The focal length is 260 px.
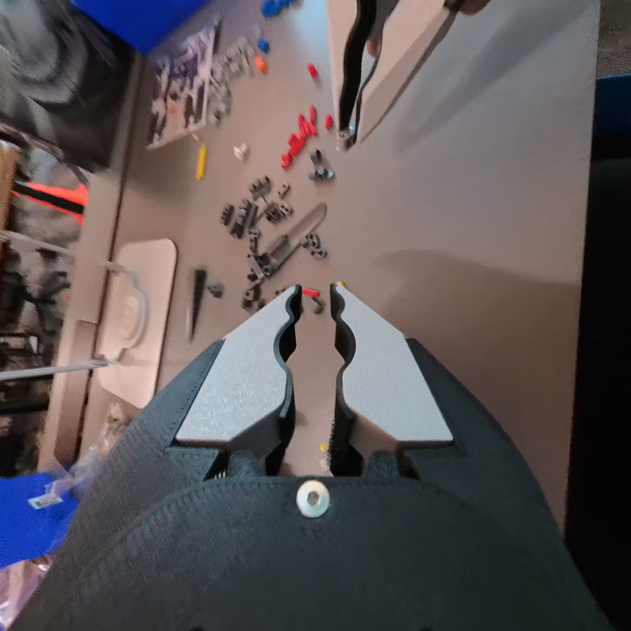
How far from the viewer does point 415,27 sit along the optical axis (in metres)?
0.112

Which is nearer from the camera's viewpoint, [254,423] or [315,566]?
[315,566]

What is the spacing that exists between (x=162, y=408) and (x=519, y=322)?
0.584 ft

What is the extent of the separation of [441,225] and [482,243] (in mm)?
29

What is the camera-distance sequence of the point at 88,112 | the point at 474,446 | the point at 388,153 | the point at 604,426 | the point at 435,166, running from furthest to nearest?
the point at 88,112 → the point at 388,153 → the point at 435,166 → the point at 604,426 → the point at 474,446

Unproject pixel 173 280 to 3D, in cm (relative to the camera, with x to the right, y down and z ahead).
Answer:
(-18.5, -4.5, 34.5)

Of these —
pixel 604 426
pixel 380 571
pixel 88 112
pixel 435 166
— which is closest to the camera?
pixel 380 571

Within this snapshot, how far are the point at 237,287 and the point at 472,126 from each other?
0.234m

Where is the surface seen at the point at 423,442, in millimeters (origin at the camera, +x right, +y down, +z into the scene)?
(25, 30, 62)

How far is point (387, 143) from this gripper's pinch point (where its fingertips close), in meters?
0.143

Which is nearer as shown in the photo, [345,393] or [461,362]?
[345,393]

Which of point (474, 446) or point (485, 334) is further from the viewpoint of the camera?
point (485, 334)

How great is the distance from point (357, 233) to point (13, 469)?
4638 millimetres

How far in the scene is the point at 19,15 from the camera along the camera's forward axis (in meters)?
0.380

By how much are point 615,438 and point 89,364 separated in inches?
20.11

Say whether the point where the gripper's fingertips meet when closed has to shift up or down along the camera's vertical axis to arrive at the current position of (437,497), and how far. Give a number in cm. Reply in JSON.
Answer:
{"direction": "down", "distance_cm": 4.9}

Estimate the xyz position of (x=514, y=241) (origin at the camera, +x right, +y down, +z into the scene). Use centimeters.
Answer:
(11.8, -4.4, 15.7)

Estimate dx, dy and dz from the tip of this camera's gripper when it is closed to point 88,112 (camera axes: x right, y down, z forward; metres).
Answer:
(-0.397, -0.340, 0.312)

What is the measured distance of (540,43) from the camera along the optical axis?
6.33 inches

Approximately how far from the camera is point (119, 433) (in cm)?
34.3

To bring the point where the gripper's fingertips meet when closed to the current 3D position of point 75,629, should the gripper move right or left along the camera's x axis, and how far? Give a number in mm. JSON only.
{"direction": "left", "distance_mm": 33}

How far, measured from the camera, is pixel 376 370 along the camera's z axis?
0.269 ft

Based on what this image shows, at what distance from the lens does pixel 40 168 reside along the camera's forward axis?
3617 mm

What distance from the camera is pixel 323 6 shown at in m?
0.259

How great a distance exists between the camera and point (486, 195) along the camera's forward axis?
0.549 feet

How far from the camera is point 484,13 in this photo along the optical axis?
0.589 ft

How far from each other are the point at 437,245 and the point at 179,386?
6.81 inches
